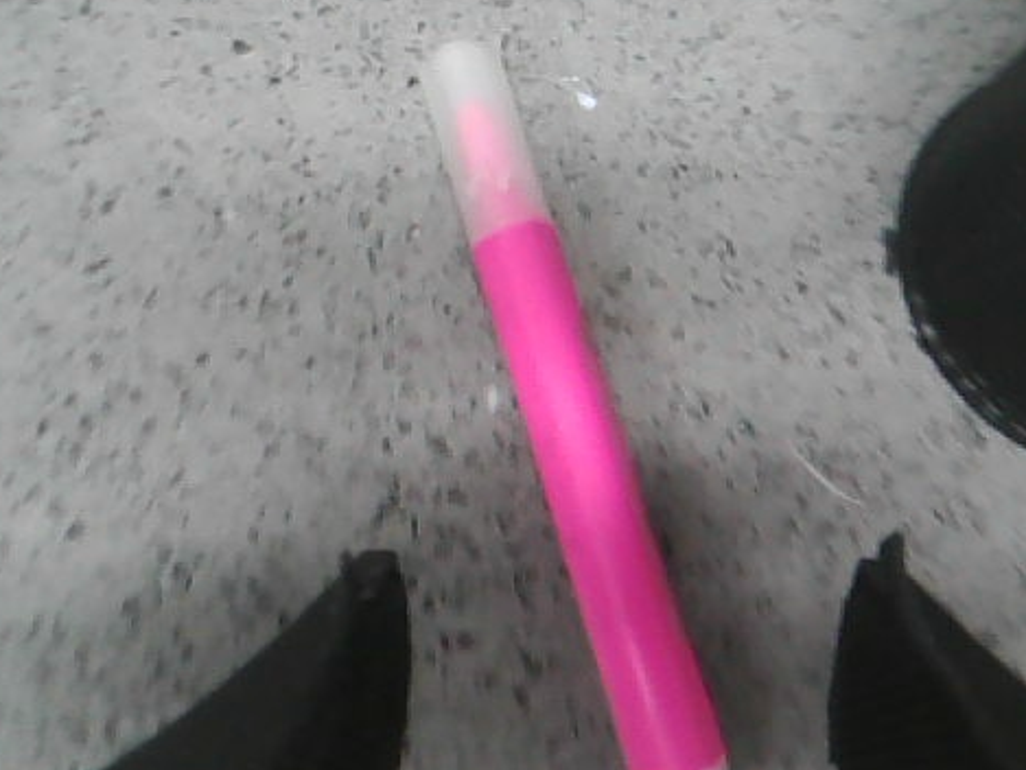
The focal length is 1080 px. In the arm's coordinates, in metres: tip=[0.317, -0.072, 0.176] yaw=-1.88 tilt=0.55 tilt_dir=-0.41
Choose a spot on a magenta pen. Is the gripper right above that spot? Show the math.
Magenta pen: at (663, 714)
Going straight down, the gripper lands at: (595, 600)
Error right in the image ≈ 0.011 m
Error up in the image ≈ -0.016 m
Image right, in the arm's axes = (cos(yaw), sin(yaw)) = (cos(-1.88), sin(-1.88)) = (-0.304, -0.953)
Image up, in the arm's axes = (-sin(yaw), cos(yaw)) = (0.953, -0.304)
Move = error right × image right + error up × image up = 0.011 × (-0.304, -0.953) + (-0.016) × (0.953, -0.304) = (-0.019, -0.006) m
Target = tip + move = (0.317, -0.072) + (-0.019, -0.006) = (0.298, -0.078) m
Length of the move = √((-0.019)² + (-0.006)²) = 0.01992 m
Lined up (within 0.02 m)? 0.01992 < 0.02, so yes
